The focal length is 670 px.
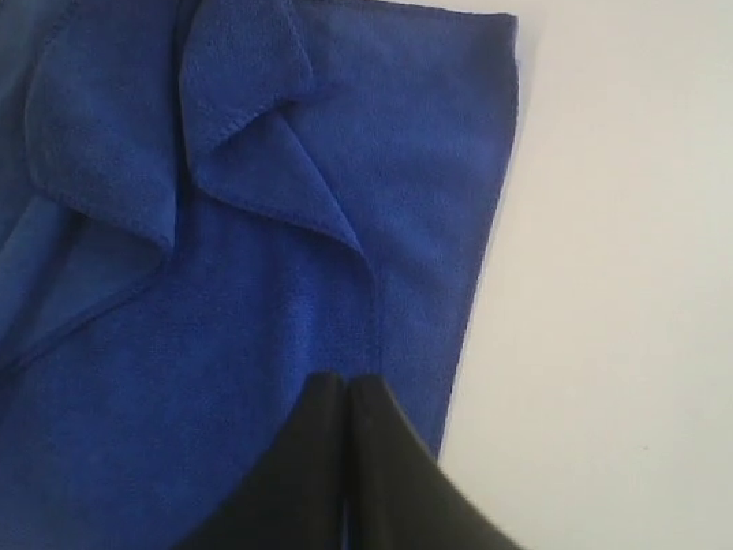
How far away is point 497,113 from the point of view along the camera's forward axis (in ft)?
1.083

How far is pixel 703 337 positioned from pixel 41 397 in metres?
0.300

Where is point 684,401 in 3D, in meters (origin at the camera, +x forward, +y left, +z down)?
(0.296, -0.135, 0.054)

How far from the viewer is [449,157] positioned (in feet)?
1.071

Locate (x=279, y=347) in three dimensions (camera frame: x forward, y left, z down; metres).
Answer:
(0.311, 0.040, 0.033)

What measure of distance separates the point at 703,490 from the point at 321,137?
229 millimetres

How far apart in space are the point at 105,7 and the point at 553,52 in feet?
0.745

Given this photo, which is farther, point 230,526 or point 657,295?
point 657,295

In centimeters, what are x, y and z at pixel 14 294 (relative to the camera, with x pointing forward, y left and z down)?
(32.1, 16.9, 0.9)

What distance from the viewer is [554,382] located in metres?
0.301

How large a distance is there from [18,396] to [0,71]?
0.578 feet

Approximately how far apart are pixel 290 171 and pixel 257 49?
6.5 cm

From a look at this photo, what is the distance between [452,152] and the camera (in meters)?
0.327

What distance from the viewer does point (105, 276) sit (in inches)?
12.70

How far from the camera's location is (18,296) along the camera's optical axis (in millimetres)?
321

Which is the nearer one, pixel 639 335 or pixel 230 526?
pixel 230 526

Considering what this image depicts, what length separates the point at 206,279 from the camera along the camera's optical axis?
1.050 feet

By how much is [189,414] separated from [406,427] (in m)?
0.231

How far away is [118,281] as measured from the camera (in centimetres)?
32.1

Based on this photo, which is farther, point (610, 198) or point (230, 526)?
point (610, 198)

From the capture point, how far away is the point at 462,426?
30.0cm
